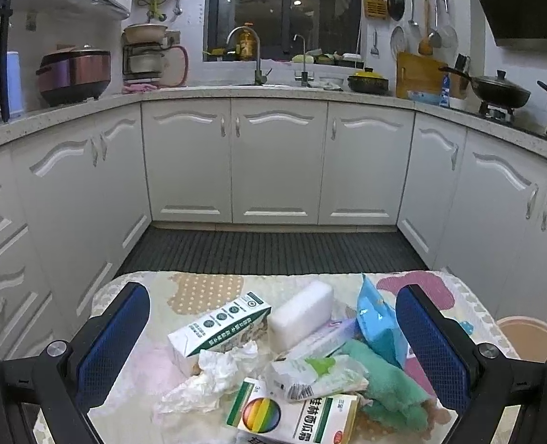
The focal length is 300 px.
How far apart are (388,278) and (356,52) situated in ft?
6.10

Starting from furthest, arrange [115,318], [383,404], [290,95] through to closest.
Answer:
[290,95], [383,404], [115,318]

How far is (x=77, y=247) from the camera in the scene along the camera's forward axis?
0.84m

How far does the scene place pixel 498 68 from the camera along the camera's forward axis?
118.1cm

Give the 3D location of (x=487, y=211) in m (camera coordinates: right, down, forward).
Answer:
(0.743, -0.027, 0.842)

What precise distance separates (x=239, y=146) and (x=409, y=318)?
4.550 ft

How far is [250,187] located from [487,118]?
44.87 inches

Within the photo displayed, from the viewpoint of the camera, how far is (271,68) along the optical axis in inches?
65.10

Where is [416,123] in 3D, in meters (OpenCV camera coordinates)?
(0.728, -0.492, 1.332)

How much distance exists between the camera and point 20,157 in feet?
1.75

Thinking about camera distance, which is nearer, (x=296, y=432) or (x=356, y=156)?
(x=296, y=432)

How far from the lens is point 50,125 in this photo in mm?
625

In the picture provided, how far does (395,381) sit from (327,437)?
0.09 metres

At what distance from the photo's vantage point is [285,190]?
1.52m

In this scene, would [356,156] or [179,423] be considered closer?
[179,423]

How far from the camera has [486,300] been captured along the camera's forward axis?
0.82 metres

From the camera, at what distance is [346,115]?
1.35 metres
